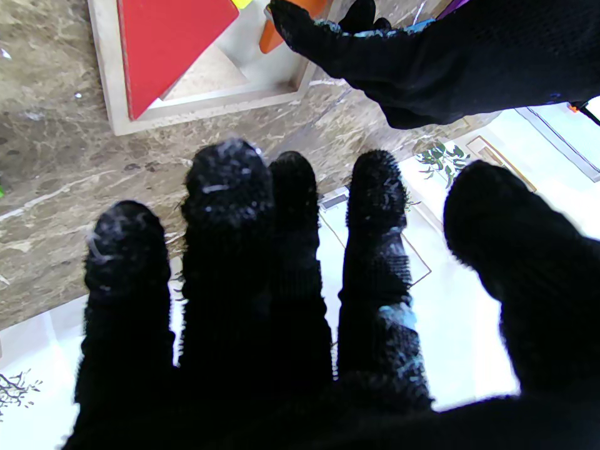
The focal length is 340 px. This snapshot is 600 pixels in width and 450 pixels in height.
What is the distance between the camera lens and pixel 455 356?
1.786ft

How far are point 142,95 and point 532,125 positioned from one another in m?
1.03

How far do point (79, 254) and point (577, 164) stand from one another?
1.08 metres

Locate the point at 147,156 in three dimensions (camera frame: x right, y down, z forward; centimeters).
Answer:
(-12.7, -5.7, 27.3)

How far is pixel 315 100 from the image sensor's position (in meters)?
0.34

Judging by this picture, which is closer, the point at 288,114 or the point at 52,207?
the point at 52,207

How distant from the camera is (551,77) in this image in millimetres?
172

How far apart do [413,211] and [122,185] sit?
0.53m

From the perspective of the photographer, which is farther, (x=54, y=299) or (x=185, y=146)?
(x=54, y=299)

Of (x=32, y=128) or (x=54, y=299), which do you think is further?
(x=54, y=299)

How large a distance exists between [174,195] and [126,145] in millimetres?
98

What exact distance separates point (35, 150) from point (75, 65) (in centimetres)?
6.8

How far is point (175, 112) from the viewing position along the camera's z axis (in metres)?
0.23

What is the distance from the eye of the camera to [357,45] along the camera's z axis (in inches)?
7.01

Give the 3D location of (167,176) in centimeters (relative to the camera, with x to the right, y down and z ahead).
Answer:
(-12.4, -4.6, 31.1)

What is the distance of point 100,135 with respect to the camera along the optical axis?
0.23m

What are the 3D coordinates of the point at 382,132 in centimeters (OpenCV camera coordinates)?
(11.7, -13.4, 50.0)

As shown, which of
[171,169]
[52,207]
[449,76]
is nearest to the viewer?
[449,76]

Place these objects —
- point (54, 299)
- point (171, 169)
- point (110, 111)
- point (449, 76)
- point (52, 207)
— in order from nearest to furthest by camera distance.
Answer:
1. point (449, 76)
2. point (110, 111)
3. point (52, 207)
4. point (171, 169)
5. point (54, 299)

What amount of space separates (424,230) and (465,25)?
0.52 meters

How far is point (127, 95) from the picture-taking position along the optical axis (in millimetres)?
202

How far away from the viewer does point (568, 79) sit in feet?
0.56

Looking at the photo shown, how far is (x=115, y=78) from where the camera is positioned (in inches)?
7.43
